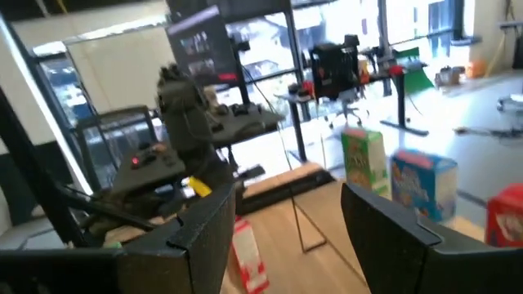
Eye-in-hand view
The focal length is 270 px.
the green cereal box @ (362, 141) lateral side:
Right
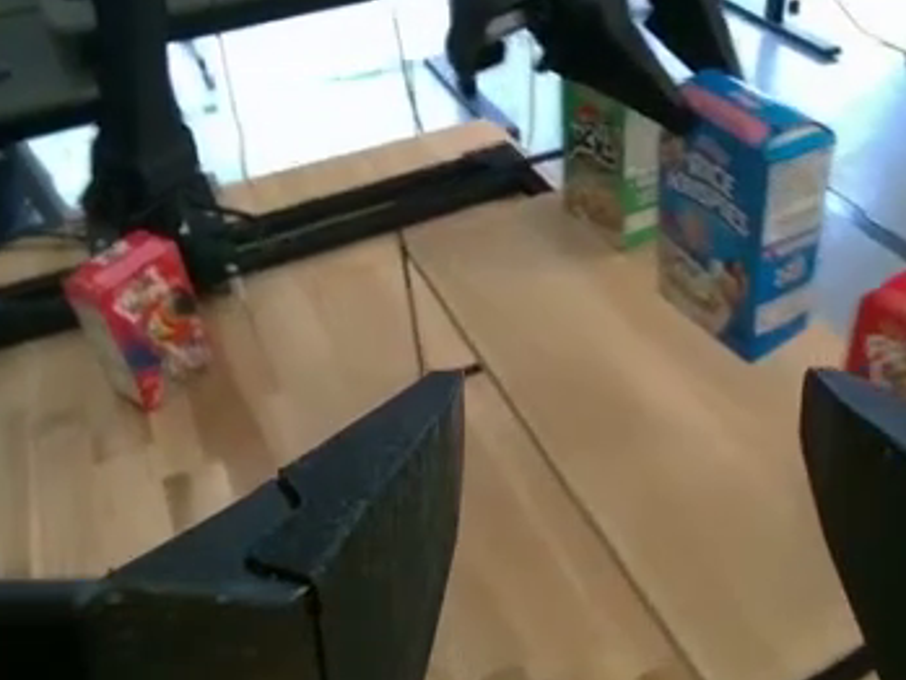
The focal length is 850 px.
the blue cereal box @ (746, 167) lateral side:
Right
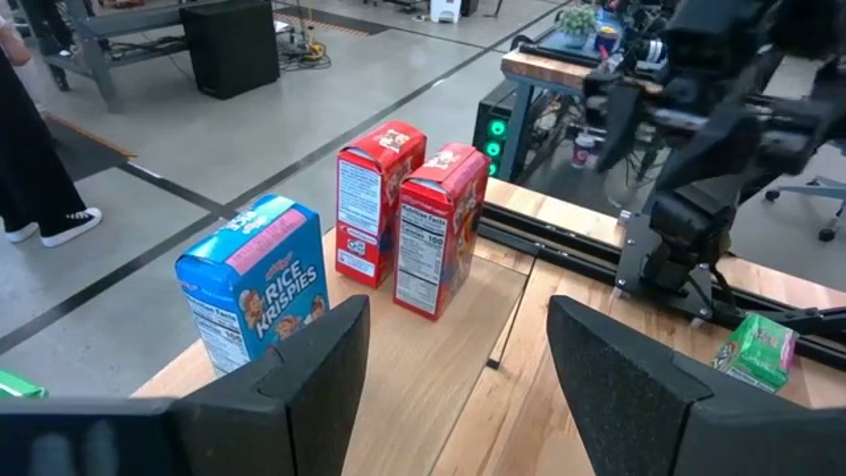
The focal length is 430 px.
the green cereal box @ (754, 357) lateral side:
Right
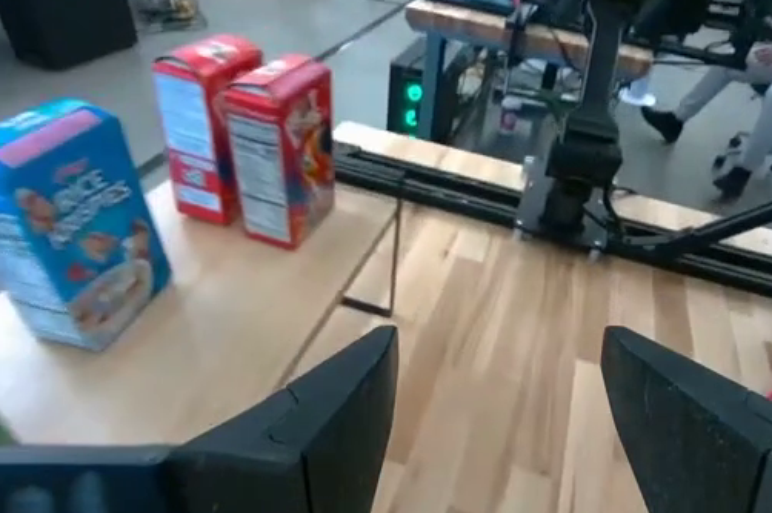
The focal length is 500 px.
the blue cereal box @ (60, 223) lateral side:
Left
